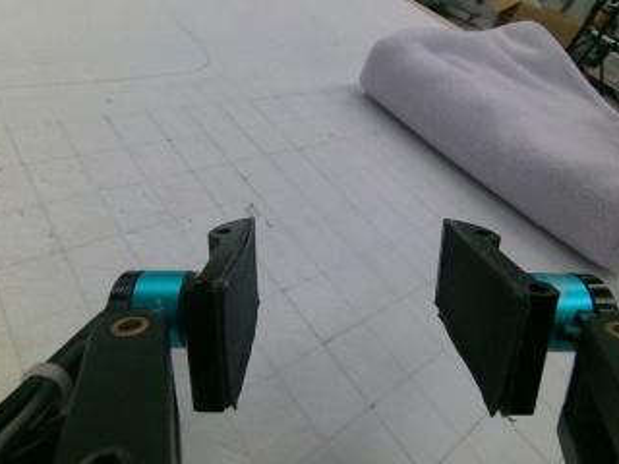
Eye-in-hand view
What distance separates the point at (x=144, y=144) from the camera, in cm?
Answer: 18.8cm.
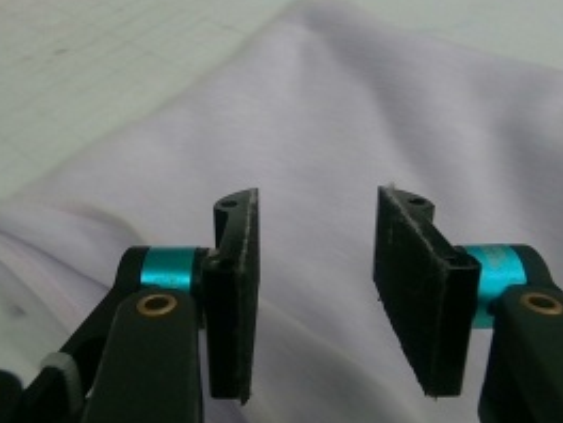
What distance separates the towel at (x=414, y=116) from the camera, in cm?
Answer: 22.6cm.
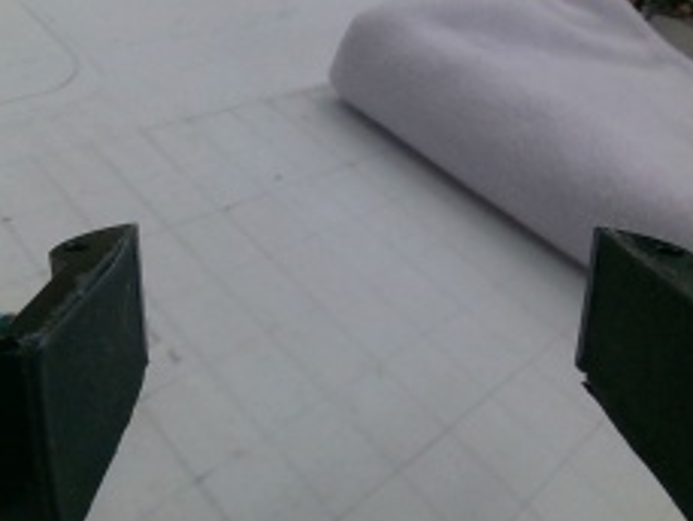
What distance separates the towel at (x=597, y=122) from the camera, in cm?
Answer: 23.5cm.
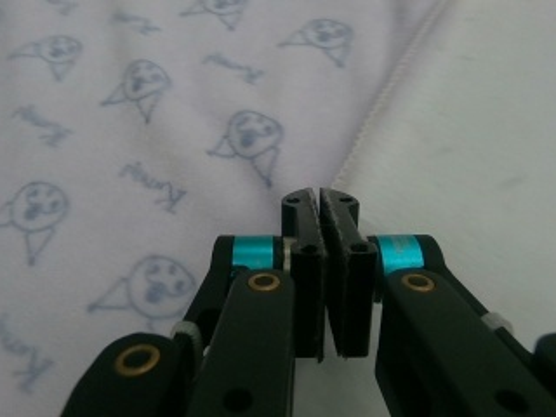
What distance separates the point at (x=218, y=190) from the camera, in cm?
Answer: 12.5cm.
